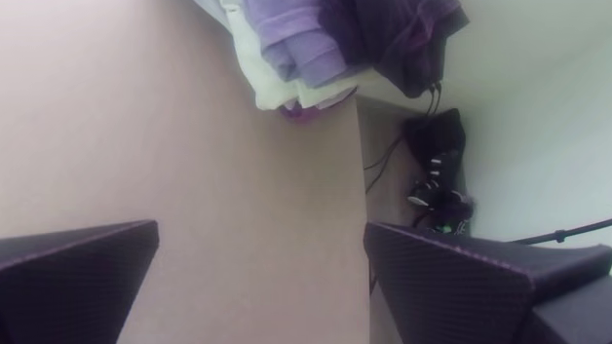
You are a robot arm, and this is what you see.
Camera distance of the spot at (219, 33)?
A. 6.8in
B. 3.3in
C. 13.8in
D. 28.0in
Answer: C. 13.8in
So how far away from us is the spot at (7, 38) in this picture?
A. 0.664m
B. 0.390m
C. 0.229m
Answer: C. 0.229m
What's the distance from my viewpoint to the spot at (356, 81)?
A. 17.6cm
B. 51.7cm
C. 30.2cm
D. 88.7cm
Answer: C. 30.2cm
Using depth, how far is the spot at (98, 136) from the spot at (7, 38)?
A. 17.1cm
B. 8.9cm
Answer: A. 17.1cm
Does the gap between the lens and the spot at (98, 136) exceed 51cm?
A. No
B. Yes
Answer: A. No
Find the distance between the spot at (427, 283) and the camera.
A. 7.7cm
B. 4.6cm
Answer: A. 7.7cm
